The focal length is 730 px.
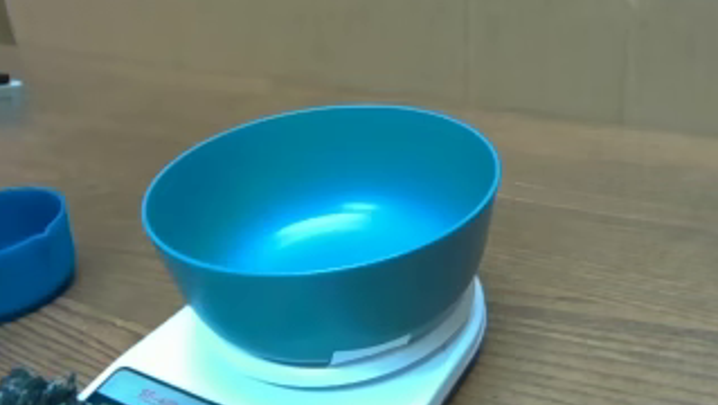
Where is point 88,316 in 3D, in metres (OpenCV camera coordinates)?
(-0.156, 0.066, 0.452)

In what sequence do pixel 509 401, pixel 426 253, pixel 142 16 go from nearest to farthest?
pixel 426 253 → pixel 509 401 → pixel 142 16

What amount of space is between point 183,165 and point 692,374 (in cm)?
27.5

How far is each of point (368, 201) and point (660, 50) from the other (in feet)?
1.00

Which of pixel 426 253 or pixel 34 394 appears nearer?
pixel 34 394

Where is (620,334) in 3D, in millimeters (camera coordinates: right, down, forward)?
(139, 70, 381)

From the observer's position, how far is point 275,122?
1.369ft

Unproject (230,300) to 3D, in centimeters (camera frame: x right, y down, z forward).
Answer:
(-5.0, 3.8, 30.1)

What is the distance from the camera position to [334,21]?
727 millimetres

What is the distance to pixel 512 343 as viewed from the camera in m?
0.39

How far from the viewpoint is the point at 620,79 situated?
1.968ft

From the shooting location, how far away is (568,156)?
56.8 cm

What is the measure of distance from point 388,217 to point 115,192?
0.27 meters

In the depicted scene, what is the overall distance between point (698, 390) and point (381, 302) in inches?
6.54

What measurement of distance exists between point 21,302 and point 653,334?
0.36m

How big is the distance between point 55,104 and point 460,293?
60.1 centimetres

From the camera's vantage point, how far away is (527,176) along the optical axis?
1.787ft

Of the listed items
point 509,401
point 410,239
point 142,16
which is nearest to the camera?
point 509,401

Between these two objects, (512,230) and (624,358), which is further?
(512,230)

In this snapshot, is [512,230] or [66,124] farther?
[66,124]

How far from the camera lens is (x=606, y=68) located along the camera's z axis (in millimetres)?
601

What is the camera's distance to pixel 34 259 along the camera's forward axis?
451mm

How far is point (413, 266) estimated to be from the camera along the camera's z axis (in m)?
0.29
